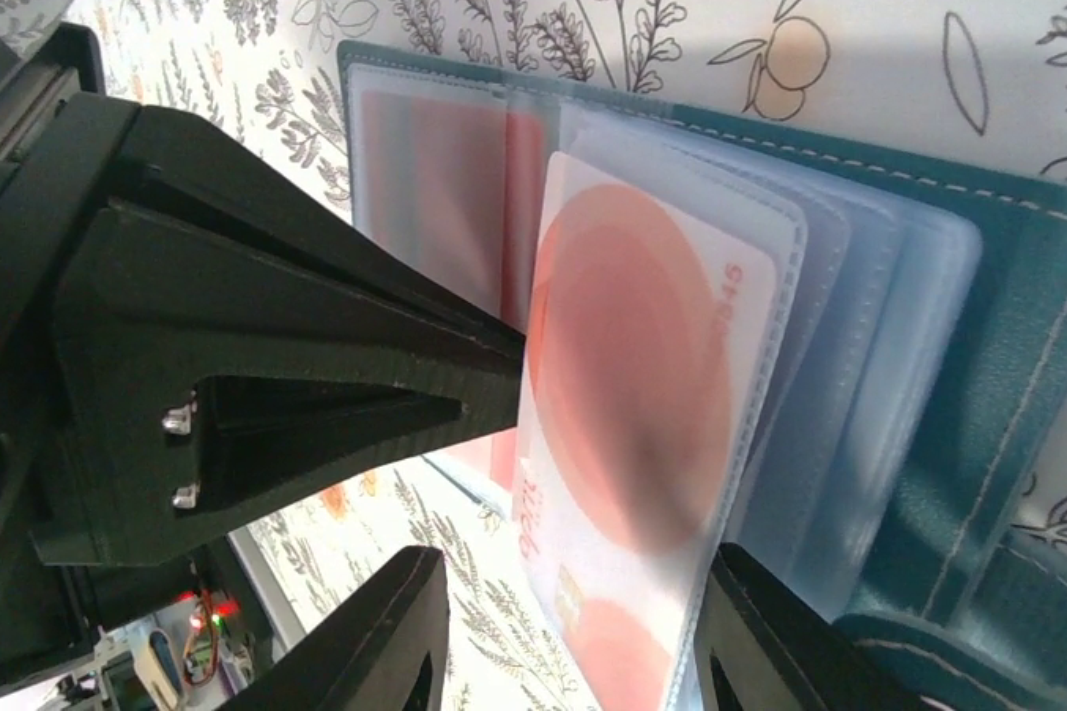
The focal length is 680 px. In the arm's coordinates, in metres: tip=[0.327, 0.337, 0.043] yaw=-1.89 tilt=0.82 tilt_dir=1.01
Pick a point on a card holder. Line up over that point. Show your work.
Card holder: at (932, 617)
Going straight down, the gripper lands at: (626, 552)
Gap right in the image ~ 0.037 m
Gap up in the image ~ 0.000 m
Image right, in the arm's axes = (cos(yaw), sin(yaw)) = (cos(-1.89), sin(-1.89)) = (-0.314, -0.949)
Image up, in the arm's axes = (-sin(yaw), cos(yaw)) = (0.949, -0.314)
Move = gap right * image right + gap up * image up = 0.037 * (-0.314, -0.949) + 0.000 * (0.949, -0.314) = (-0.012, -0.035) m
Goal = tip + move = (0.327, 0.337) + (-0.012, -0.035) = (0.315, 0.302) m
Length of the move = sqrt((-0.012)**2 + (-0.035)**2) = 0.037 m
Lined up already (within 0.02 m)? 0.037 >= 0.02, so no
